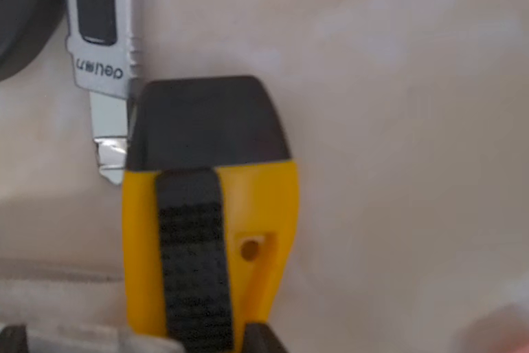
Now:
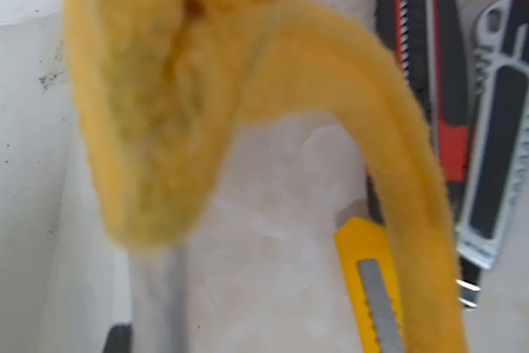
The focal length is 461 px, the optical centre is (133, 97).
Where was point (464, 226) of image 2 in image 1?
[76, 38]
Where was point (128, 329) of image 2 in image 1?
moved
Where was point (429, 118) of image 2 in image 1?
out of view
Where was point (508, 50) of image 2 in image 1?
out of view
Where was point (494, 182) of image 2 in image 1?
out of view
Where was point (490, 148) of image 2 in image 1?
out of view
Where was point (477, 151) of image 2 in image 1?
out of view
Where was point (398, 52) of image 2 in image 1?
out of view
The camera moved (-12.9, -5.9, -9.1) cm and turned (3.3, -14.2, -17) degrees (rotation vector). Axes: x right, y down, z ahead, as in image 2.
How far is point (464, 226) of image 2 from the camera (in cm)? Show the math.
In image 1: (76, 38)
Lens distortion: small, but non-square pixels can throw off triangulation
Depth ≈ 20.3 cm
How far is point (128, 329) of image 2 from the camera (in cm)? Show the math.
In image 1: it moved, so can't triangulate
Depth ≈ 9.2 cm
